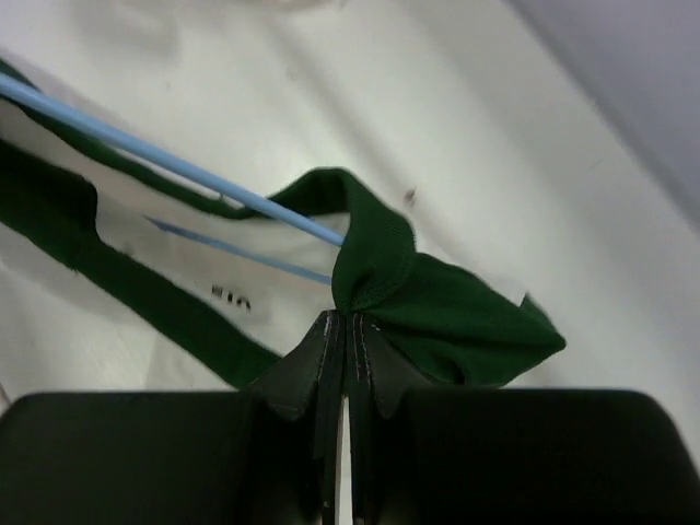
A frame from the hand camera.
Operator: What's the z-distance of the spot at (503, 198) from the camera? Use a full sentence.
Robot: Measured from the camera, the spot at (503, 198) is 48.3 centimeters away.
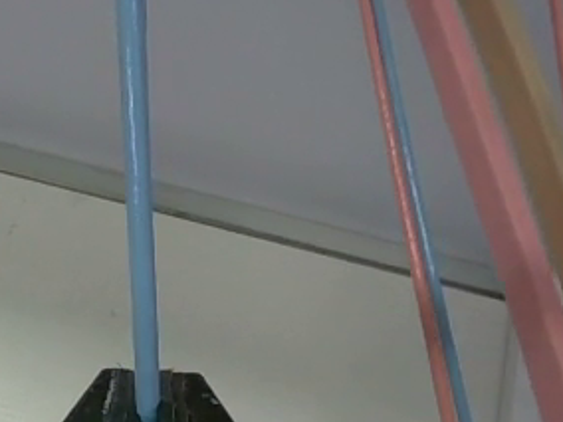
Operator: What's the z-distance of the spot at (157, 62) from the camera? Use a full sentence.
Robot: Measured from the camera, the spot at (157, 62) is 50.5 centimeters away.
